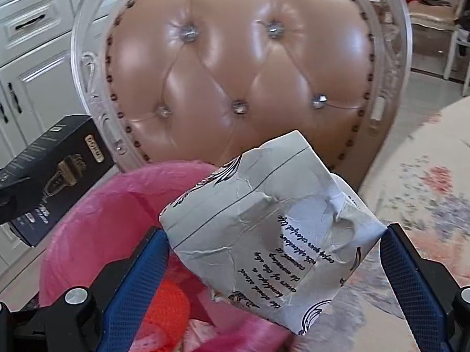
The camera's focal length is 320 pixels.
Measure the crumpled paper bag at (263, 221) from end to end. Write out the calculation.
Real span ≈ 6.4 cm
Opposite edges: (215, 170), (333, 297)
Span in pixels = √((333 - 215)² + (297 - 170)²) = 173 px
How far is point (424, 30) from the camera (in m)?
2.75
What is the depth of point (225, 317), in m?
0.36
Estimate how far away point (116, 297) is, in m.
0.07
